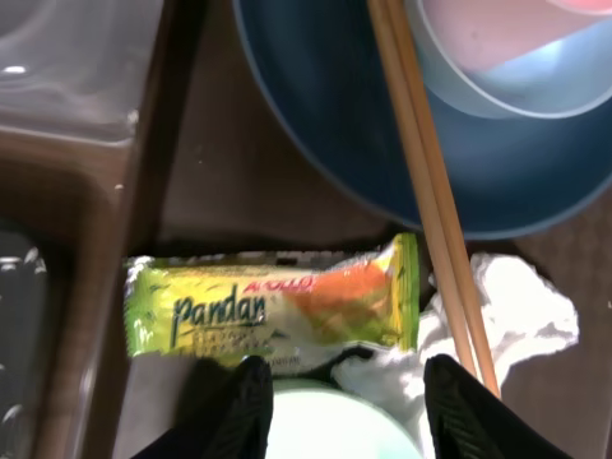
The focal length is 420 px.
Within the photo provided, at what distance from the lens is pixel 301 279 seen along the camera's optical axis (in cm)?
19.6

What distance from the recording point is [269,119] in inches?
7.89

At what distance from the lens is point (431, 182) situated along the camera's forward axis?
0.159 m

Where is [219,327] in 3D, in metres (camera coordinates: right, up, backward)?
(-0.038, -0.044, -0.190)

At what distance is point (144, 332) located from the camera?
182 mm

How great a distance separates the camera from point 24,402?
7.29 inches

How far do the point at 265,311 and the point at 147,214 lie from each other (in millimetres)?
68

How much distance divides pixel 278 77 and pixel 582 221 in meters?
0.189

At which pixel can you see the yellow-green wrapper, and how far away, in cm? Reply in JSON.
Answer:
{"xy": [272, 310], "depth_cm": 19.4}

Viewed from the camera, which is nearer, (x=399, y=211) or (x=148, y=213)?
(x=399, y=211)

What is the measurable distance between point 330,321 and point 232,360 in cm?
4.7

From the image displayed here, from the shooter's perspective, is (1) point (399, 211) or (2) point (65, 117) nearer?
(1) point (399, 211)

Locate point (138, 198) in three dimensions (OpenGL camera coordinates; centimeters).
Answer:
(-7.2, 1.3, -18.7)

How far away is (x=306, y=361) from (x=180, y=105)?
130 mm

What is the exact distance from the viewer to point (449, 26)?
0.534 feet

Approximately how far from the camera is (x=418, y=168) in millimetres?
159

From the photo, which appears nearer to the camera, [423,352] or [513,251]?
[423,352]

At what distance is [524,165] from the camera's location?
0.202 metres
